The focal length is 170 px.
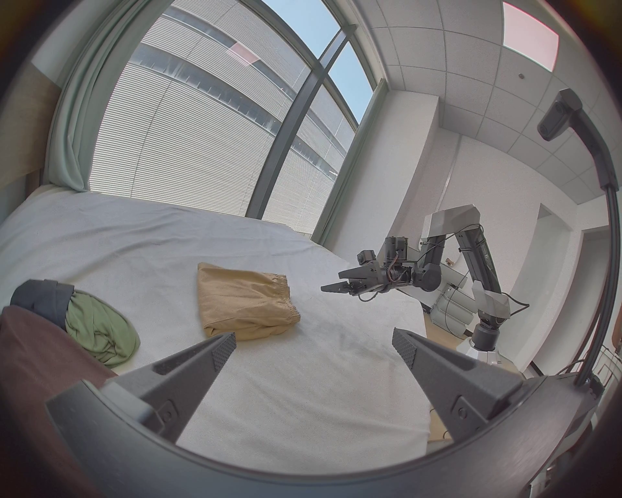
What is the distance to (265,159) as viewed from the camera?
139.1cm

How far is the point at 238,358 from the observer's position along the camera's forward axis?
249mm

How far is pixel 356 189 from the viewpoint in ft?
6.92

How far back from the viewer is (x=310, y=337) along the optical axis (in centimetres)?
37.9

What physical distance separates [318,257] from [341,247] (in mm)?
1200

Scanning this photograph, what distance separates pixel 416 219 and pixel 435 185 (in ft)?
2.16

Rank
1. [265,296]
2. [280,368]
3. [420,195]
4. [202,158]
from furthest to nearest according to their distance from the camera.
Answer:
1. [420,195]
2. [202,158]
3. [265,296]
4. [280,368]

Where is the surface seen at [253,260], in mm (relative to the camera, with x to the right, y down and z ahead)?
(-227, 42, 641)

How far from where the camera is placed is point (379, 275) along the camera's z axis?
329 mm

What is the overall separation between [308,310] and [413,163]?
2.21 m

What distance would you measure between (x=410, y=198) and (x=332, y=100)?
167.3cm

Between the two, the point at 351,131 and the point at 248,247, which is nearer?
the point at 248,247

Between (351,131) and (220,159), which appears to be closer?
(220,159)

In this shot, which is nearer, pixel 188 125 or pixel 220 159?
pixel 188 125

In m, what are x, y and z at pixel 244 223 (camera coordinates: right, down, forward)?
(-0.461, -0.181, 1.120)

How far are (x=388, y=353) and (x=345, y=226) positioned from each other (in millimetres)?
1902

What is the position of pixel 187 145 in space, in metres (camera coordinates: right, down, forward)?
(-0.804, -0.682, 0.833)

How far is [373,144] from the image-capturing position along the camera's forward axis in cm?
196.8

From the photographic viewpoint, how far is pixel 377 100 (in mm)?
1790

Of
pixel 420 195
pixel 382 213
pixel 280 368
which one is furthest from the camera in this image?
pixel 420 195

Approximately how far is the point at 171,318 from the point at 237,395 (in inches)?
7.28

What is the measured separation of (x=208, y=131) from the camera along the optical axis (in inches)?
35.27

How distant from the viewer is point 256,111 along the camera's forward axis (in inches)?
42.54
